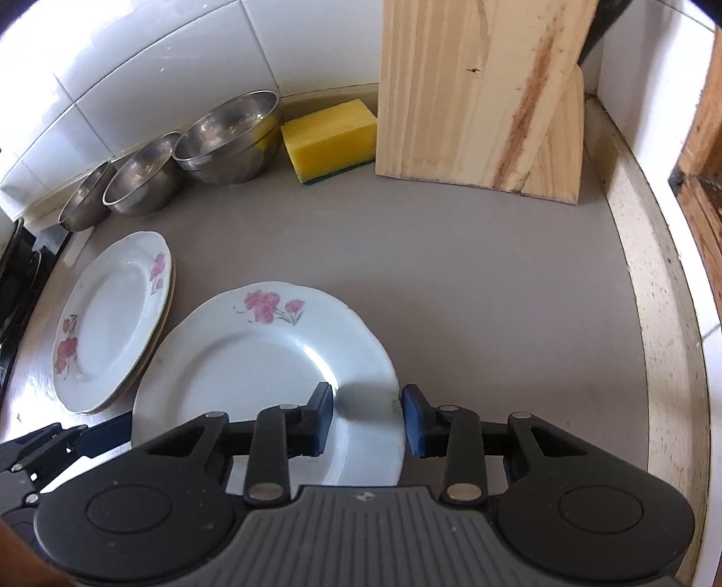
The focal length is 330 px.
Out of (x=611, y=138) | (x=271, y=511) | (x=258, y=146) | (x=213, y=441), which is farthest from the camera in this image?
(x=258, y=146)

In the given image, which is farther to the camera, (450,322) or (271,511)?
(450,322)

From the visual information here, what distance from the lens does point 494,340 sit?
0.170 metres

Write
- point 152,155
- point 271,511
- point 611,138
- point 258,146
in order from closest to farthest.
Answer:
point 271,511 < point 611,138 < point 258,146 < point 152,155

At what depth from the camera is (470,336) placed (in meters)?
0.174

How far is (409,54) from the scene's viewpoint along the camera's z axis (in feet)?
0.517

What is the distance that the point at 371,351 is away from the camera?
0.473 ft

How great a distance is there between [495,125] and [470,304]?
0.114 metres

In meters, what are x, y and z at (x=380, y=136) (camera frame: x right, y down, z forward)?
(0.014, -0.112, 0.220)

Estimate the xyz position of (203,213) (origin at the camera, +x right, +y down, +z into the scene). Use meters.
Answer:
(-0.149, -0.078, 0.288)

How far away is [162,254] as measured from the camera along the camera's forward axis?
0.785 ft

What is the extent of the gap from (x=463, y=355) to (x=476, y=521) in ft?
0.425

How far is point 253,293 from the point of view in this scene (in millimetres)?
174

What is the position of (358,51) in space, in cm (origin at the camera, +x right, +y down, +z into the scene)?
(-0.3, -22.5, 25.3)

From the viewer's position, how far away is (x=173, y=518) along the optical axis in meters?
0.041

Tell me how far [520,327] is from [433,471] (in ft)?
0.298

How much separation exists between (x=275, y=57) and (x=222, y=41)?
62mm

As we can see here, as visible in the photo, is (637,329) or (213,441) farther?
(637,329)

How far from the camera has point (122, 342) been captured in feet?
0.724

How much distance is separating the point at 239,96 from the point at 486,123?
9.83 inches

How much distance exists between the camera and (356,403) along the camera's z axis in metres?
0.138

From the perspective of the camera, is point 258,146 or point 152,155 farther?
point 152,155

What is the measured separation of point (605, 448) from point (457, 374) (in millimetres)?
94
